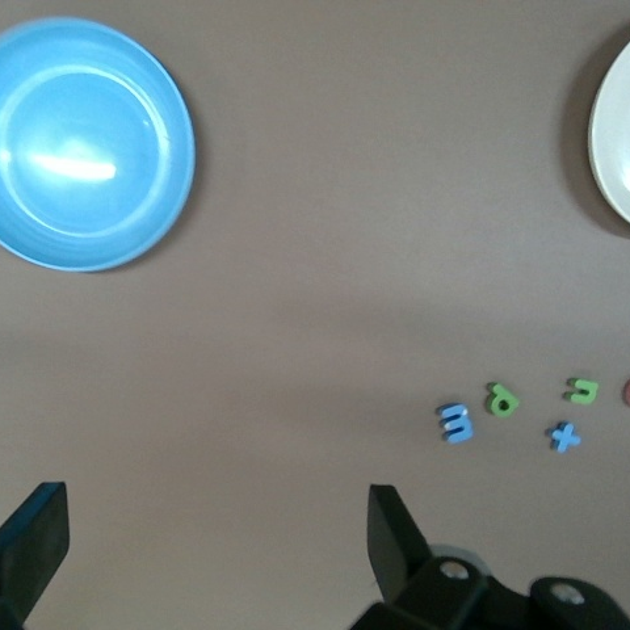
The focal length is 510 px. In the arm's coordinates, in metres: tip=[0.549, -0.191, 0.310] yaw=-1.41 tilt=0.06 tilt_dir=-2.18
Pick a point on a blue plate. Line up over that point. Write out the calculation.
Blue plate: pixel (70, 142)
Spot straight below the gripper: (223, 343)
Offset right in the image ~ -0.128 m
Offset up in the image ~ 0.181 m
Image right, in the arm's axes = (cos(yaw), sin(yaw)) = (cos(-1.41), sin(-1.41)) = (0.160, -0.987)
Image up, in the arm's axes = (-sin(yaw), cos(yaw)) = (0.987, 0.160)
Move = offset right * image right + offset up * image up = -0.128 * (0.160, -0.987) + 0.181 * (0.987, 0.160) = (0.158, 0.155) m
Goal = tip + move = (0.549, -0.191) + (0.158, 0.155) = (0.707, -0.036) m
Distance to move = sqrt(0.158**2 + 0.155**2) = 0.221 m
Lined up already (within 0.02 m)? 0.221 >= 0.02, so no
